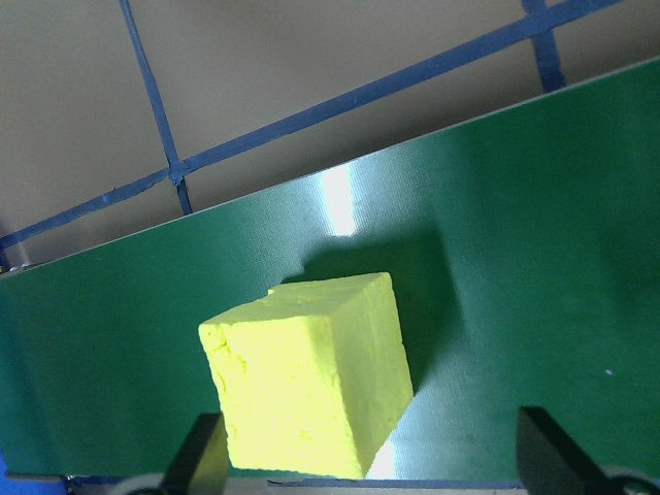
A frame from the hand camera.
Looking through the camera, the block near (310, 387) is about 0.163 meters away.
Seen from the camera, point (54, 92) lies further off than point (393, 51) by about 0.113 meters.
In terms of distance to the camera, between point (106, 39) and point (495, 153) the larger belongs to point (106, 39).
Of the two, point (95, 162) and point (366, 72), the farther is point (95, 162).
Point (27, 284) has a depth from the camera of 0.318 meters.
